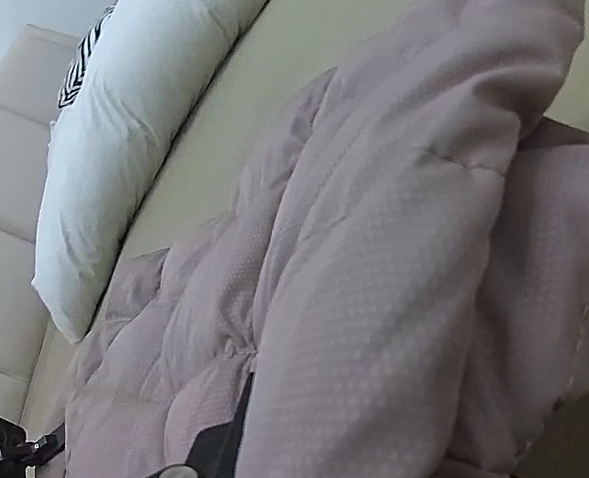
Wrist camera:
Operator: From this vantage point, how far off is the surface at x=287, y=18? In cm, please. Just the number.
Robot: 72.4
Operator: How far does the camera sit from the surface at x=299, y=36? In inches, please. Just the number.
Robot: 25.4
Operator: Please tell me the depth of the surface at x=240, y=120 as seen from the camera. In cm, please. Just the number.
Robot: 68.0
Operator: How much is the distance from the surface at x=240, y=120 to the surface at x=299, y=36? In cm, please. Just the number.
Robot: 14.5
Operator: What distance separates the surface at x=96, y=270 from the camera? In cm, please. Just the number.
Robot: 96.2
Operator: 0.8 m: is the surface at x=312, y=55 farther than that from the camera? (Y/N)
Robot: N
